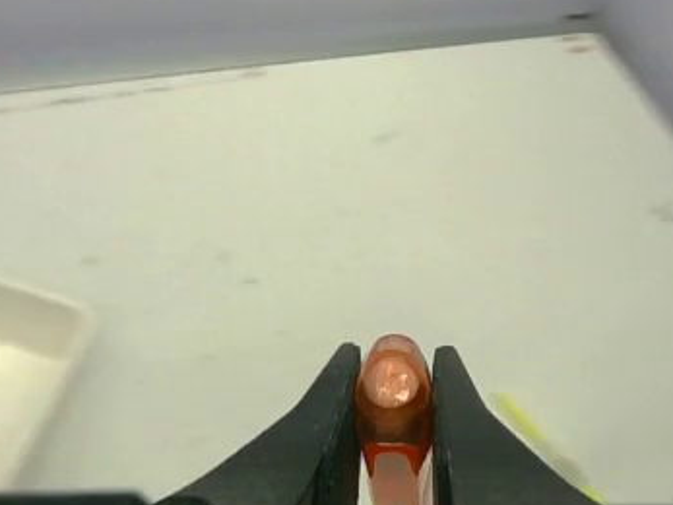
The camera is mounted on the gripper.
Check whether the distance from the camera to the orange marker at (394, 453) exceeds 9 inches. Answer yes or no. No.
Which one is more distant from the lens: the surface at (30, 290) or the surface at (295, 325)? surface at (295, 325)
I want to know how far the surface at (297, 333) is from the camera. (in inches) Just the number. 22
